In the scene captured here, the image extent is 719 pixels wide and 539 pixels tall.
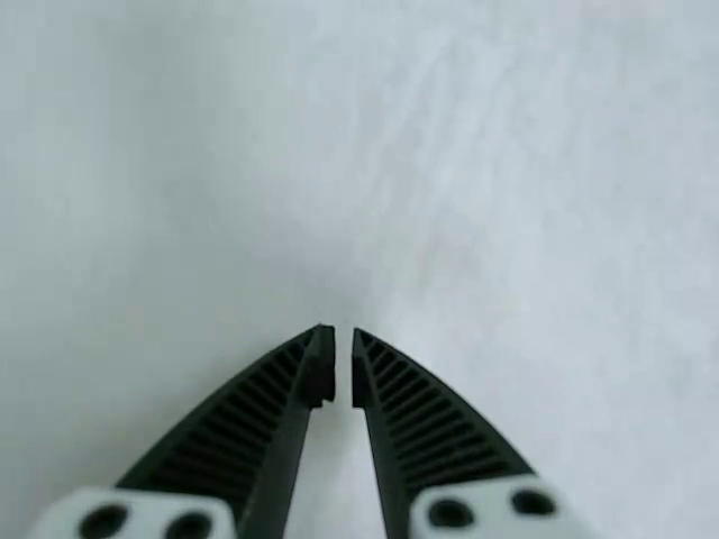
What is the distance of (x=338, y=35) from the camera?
0.161 meters

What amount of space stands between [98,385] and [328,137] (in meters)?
0.106

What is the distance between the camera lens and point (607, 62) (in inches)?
5.78

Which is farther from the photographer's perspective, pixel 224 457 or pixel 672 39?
pixel 672 39

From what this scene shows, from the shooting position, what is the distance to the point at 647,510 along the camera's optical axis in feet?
0.432

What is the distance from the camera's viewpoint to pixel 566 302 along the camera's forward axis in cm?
14.1

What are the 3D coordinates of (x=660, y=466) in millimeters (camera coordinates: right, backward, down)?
(78, -132, 52)

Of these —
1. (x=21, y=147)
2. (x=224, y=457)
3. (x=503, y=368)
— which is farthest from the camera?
(x=21, y=147)

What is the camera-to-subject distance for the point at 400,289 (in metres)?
0.148

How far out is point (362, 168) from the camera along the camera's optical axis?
15.4cm

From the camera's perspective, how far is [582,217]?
0.143 metres

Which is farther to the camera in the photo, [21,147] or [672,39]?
[21,147]

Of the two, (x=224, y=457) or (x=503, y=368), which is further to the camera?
(x=503, y=368)

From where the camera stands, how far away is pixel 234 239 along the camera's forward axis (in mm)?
158

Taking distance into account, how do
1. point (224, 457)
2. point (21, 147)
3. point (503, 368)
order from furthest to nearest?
point (21, 147), point (503, 368), point (224, 457)

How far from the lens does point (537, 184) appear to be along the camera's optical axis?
14.6 cm

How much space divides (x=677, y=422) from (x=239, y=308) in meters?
0.125

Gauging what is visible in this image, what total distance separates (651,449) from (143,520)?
0.407 feet

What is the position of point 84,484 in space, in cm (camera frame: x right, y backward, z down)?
(-8.4, -15.6, 6.6)

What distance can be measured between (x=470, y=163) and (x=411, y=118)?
0.074ft

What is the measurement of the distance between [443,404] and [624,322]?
67 mm

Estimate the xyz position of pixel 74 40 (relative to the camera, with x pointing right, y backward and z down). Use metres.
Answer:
(-0.099, -0.175, -0.078)

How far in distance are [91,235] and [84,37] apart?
0.070 m
